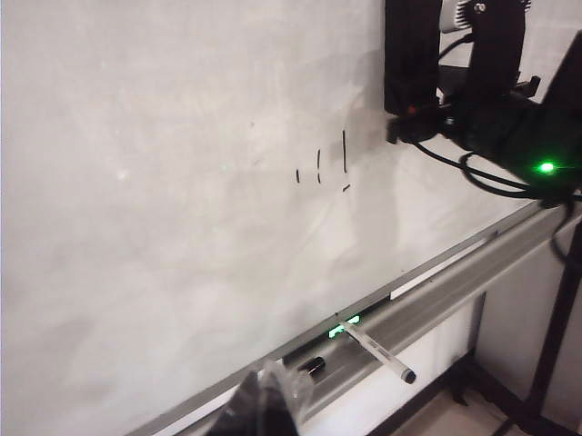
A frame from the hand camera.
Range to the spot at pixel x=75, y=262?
It's roughly 0.308 meters from the lens.

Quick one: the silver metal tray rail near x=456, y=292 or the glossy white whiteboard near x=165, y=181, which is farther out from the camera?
the silver metal tray rail

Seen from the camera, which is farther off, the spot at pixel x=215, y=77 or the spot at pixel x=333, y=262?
That's the spot at pixel x=333, y=262.

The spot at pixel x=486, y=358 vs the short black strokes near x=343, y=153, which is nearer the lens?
Closer: the short black strokes near x=343, y=153

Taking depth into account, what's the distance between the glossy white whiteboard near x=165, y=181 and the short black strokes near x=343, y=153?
Estimated: 0.191 meters.

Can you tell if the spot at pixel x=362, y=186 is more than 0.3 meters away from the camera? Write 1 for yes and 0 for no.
1

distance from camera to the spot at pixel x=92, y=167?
I'd say 0.288 meters.

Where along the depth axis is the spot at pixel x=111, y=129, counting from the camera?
About 0.285 meters from the camera.

